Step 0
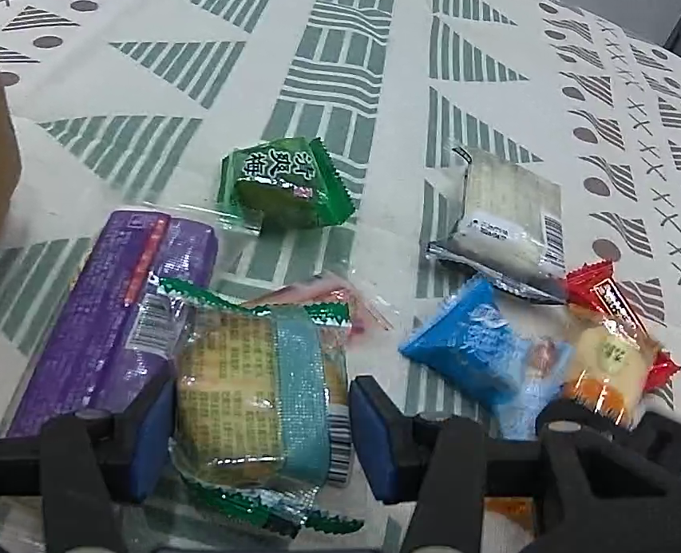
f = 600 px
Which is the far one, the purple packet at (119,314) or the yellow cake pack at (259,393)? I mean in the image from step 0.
the purple packet
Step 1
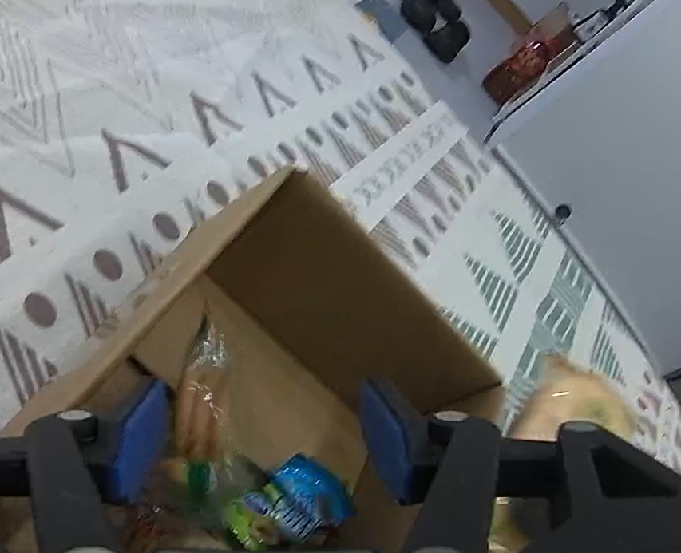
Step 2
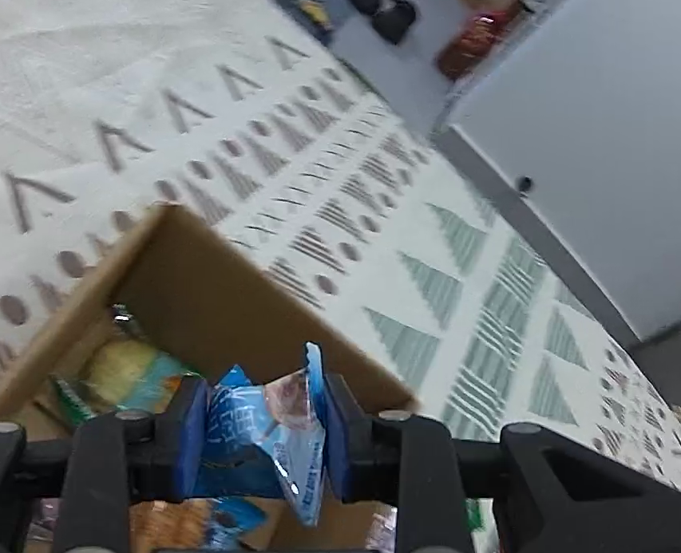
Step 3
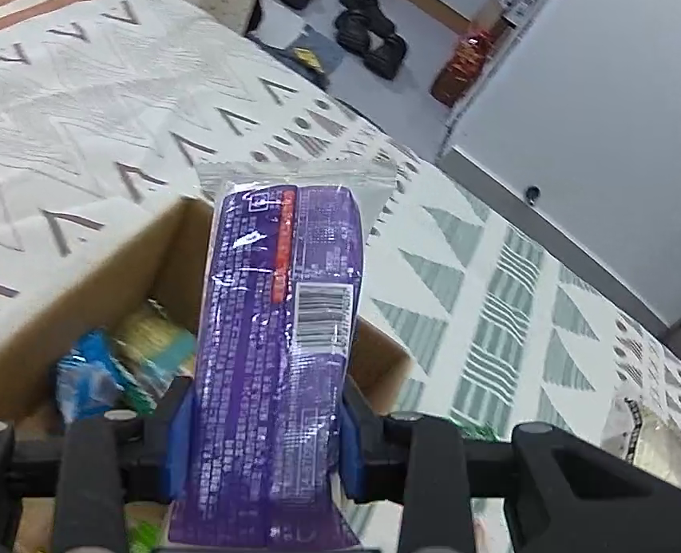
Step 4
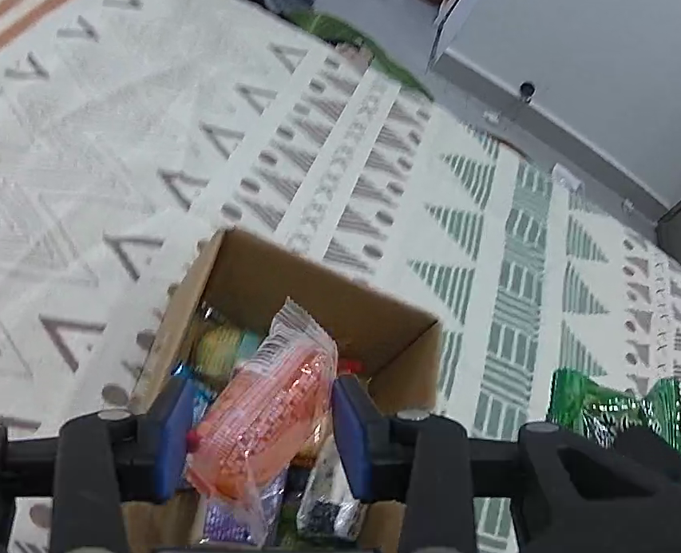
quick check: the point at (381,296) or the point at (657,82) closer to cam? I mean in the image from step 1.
the point at (381,296)
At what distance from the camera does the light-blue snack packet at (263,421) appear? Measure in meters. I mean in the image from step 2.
about 0.131 m
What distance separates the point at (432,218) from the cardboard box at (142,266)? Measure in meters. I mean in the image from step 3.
about 0.362 m
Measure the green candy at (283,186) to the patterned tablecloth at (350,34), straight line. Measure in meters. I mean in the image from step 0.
about 0.174 m
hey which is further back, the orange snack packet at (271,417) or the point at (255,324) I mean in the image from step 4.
the point at (255,324)
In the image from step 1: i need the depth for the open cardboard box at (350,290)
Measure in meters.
about 0.280 m
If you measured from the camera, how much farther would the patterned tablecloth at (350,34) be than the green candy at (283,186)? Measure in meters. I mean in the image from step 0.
about 0.127 m
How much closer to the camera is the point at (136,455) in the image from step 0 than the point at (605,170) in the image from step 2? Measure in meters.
1.361 m
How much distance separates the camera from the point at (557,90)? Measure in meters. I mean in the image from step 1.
about 1.437 m
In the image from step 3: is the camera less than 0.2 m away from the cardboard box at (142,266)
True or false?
false
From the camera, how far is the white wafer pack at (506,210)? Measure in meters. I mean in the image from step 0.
about 0.250 m
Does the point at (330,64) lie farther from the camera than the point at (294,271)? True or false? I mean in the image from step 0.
true
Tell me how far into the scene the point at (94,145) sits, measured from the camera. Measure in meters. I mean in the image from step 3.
about 0.425 m
